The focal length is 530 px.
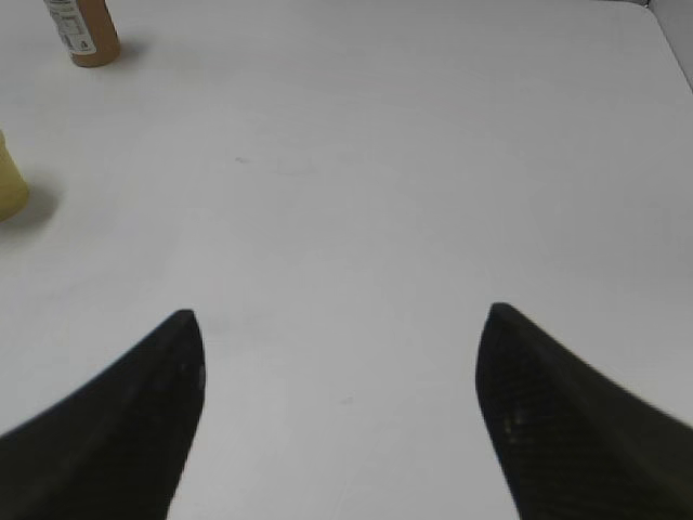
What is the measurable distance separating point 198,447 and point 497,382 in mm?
247

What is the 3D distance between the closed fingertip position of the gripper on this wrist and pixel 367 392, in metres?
0.22

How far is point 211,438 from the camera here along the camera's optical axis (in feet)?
1.02

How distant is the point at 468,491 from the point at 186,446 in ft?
0.76

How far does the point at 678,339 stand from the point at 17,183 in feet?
1.59

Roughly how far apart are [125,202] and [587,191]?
0.37m

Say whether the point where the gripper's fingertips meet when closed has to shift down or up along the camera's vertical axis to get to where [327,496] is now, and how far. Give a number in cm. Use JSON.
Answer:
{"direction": "down", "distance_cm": 11.5}

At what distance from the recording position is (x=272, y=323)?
1.170 feet

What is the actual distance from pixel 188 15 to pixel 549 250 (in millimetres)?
458

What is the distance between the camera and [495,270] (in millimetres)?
380

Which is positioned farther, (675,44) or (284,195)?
(675,44)

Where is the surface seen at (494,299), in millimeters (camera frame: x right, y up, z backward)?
(100, -41, -366)

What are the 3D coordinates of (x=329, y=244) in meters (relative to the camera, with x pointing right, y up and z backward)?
(-0.014, -0.003, -0.396)

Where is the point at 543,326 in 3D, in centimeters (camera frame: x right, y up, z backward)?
(12.9, -5.7, -35.3)

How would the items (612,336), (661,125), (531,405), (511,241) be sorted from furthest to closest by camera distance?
(661,125)
(511,241)
(612,336)
(531,405)

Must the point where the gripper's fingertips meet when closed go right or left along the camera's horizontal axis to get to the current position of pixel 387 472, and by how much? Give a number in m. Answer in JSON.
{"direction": "right", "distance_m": 0.023}

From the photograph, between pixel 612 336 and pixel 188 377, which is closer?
pixel 188 377

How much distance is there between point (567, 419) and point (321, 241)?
32.0 centimetres

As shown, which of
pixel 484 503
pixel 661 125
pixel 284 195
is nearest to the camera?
pixel 484 503

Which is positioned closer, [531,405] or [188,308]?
[531,405]

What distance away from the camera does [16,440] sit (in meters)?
0.07

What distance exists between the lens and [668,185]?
426 mm

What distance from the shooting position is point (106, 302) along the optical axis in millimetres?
369

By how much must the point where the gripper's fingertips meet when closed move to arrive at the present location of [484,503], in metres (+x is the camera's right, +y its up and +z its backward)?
(0.075, -0.116, -0.168)

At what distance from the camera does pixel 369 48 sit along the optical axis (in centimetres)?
54.9

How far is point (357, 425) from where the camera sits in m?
0.32

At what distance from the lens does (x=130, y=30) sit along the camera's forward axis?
57.5cm
